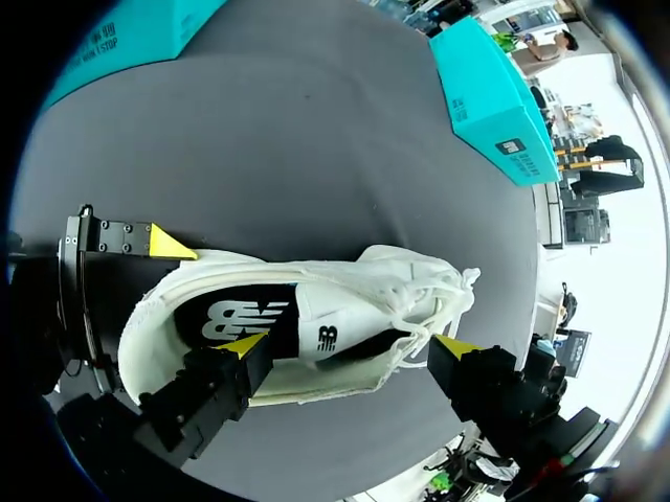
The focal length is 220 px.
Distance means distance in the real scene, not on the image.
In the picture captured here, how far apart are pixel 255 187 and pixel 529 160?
0.509 m

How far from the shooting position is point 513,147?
297 millimetres

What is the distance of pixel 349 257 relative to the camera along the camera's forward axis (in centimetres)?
20.9

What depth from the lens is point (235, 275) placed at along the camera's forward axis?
9.6 cm

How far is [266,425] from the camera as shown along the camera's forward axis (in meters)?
0.165

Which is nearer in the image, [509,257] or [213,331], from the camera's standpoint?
[213,331]

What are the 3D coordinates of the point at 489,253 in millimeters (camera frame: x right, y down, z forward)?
(258, -7, 355)

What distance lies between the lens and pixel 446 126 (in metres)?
0.294

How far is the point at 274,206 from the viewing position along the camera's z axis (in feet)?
0.569

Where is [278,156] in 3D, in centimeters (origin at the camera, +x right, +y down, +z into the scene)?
(-6.4, -8.9, 17.3)

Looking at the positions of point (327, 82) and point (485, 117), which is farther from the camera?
point (485, 117)

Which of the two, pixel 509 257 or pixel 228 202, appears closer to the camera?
pixel 228 202

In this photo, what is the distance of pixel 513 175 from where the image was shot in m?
0.410

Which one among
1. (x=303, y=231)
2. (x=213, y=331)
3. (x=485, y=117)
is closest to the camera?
(x=213, y=331)

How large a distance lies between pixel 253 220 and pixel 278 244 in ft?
0.096

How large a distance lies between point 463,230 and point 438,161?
0.364 feet

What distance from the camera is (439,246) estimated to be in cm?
27.4

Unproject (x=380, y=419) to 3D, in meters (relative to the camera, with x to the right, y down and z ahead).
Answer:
(0.039, 0.220, 0.237)

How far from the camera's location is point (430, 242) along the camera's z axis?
266 millimetres

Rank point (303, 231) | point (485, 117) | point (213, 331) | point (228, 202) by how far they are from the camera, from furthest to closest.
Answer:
point (485, 117)
point (303, 231)
point (228, 202)
point (213, 331)

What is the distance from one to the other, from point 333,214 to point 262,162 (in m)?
0.081

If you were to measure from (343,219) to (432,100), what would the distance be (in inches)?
10.91

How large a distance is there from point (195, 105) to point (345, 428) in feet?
1.270
